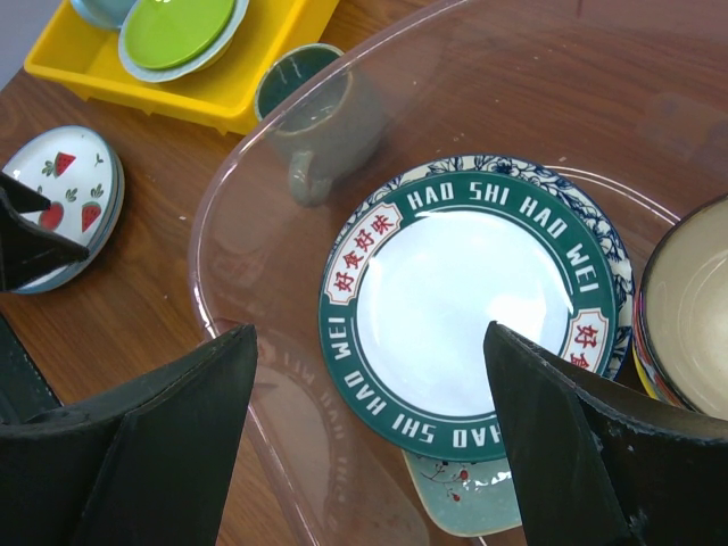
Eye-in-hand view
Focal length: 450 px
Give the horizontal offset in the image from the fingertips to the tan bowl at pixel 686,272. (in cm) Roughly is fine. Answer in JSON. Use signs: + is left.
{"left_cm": -16}

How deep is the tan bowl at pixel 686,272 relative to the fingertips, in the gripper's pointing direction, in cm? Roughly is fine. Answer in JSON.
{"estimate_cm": 6}

